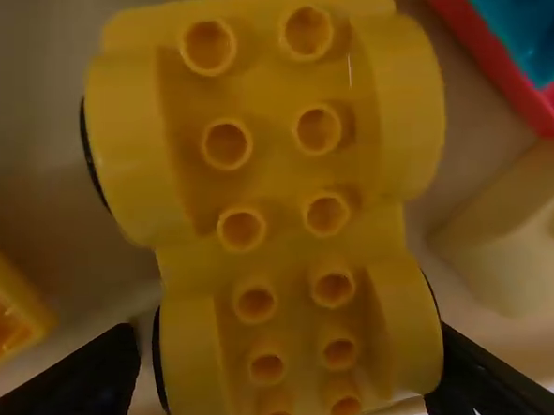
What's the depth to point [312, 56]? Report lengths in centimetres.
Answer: 6.0
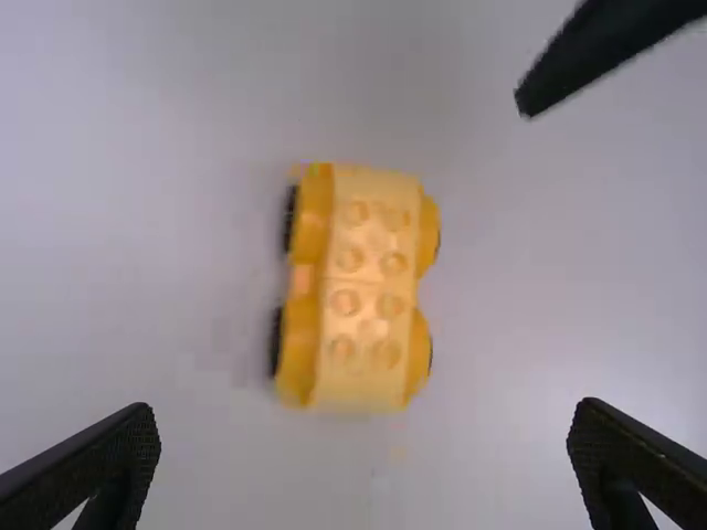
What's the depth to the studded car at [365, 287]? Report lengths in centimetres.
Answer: 14.6
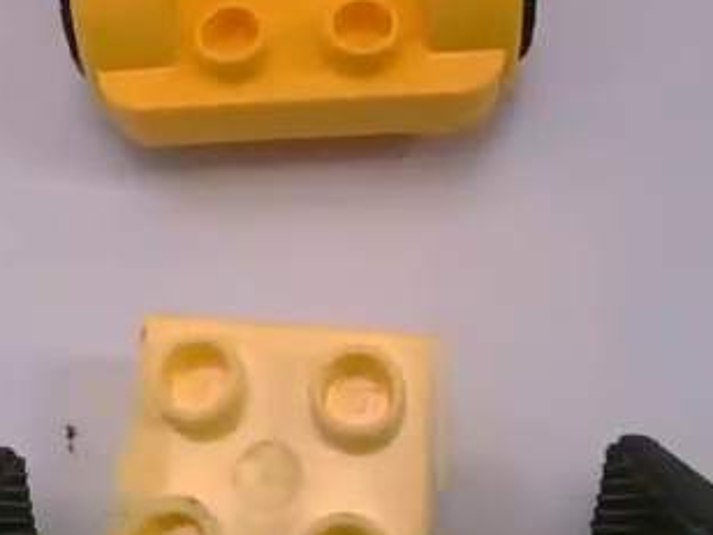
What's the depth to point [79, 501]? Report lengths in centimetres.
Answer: 11.1
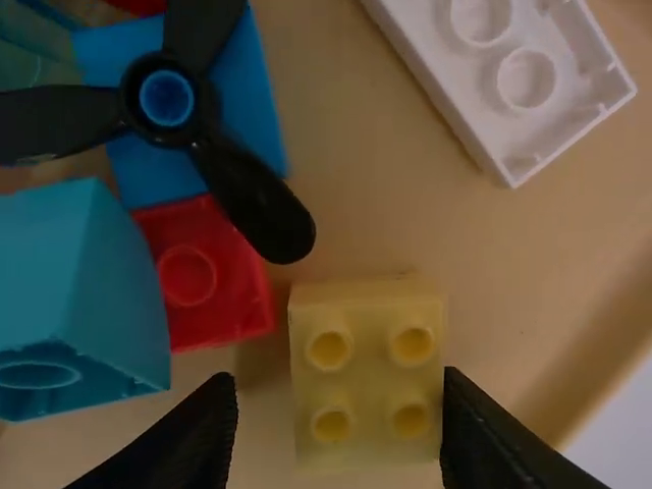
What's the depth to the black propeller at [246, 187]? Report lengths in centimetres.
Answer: 7.0
